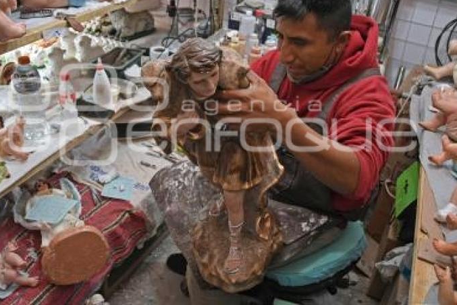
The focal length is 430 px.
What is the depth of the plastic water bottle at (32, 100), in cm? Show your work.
Edges: (18, 58), (41, 143)
Physical size ≈ 40.0 cm
Size in pixels = √((41 − 18)² + (143 − 58)²) = 88 px
Depth = focal length × physical size ÷ size in pixels = 430 × 40.0 ÷ 88 = 195.5 cm
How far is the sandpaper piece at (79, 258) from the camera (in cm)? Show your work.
Edges: (41, 255), (110, 255)
Physical size ≈ 24.6 cm
Size in pixels = 110 − 41 = 69 px
Depth = focal length × physical size ÷ size in pixels = 430 × 24.6 ÷ 69 = 153.3 cm
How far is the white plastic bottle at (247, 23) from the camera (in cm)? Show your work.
Edges: (250, 10), (245, 38)
Physical size ≈ 17.6 cm
Size in pixels = √((250 − 245)² + (38 − 10)²) = 28 px
Depth = focal length × physical size ÷ size in pixels = 430 × 17.6 ÷ 28 = 270.3 cm
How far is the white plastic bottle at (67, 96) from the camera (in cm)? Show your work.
Edges: (65, 73), (69, 118)
Physical size ≈ 20.2 cm
Size in pixels = √((69 − 65)² + (118 − 73)²) = 45 px
Depth = focal length × physical size ÷ size in pixels = 430 × 20.2 ÷ 45 = 193.0 cm
